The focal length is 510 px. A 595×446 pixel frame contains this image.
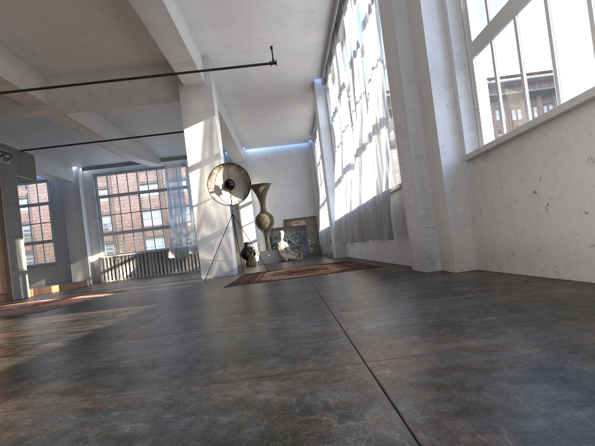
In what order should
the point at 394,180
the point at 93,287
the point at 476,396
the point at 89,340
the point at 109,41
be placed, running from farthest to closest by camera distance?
the point at 93,287
the point at 109,41
the point at 394,180
the point at 89,340
the point at 476,396

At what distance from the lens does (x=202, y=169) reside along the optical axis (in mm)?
9188

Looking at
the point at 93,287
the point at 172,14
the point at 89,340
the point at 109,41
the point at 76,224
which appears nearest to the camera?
the point at 89,340

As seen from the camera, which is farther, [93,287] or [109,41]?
[93,287]

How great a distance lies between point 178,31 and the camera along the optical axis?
7013mm

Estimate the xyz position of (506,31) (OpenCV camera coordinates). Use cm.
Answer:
(118, -128, 324)

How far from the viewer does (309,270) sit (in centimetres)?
713

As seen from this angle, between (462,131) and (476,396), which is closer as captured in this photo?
(476,396)

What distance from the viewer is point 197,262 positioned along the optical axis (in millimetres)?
17585

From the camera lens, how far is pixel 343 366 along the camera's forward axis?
1.42 m

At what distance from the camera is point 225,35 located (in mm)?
8498

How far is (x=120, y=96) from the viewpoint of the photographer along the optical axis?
9.30m

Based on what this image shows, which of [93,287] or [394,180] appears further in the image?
[93,287]

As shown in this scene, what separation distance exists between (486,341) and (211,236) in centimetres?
805

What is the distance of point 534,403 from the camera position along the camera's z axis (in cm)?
95

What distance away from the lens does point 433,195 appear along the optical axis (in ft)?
13.9

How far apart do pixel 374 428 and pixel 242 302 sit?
282 centimetres

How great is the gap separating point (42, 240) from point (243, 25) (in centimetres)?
1301

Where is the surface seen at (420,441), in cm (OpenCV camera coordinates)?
(17, 34, 84)

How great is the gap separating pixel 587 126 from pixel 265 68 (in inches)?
342

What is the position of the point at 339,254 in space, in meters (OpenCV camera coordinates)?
(0.43, 0.44, 11.37)

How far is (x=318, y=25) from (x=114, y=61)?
361 centimetres

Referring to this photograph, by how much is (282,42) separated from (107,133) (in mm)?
5621
